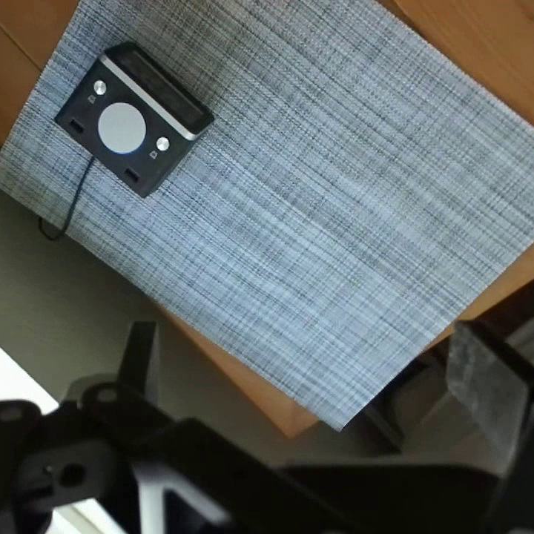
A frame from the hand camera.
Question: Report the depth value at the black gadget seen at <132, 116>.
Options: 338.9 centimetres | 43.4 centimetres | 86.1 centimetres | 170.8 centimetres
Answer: 43.4 centimetres

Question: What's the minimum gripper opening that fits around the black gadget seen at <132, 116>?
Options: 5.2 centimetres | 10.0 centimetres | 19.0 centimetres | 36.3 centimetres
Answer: 10.0 centimetres

